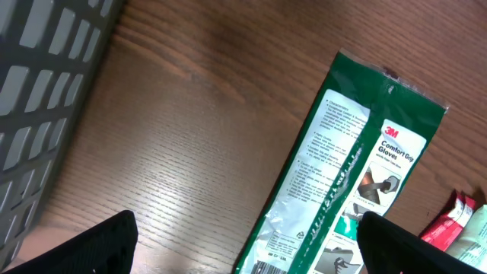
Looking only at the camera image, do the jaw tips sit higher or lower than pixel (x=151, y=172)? lower
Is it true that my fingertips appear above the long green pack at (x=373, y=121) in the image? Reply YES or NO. NO
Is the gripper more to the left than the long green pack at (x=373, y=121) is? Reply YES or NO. YES
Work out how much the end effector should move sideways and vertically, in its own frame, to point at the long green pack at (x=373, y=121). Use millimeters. 132 millimeters to the right; 24 millimeters down
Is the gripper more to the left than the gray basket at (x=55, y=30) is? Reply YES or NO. NO
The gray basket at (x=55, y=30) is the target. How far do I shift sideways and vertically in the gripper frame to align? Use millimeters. 104 millimeters to the left; 66 millimeters up
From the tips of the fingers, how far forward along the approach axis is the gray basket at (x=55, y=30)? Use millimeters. 76 millimeters
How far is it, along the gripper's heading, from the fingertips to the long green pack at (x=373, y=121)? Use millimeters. 164 millimeters
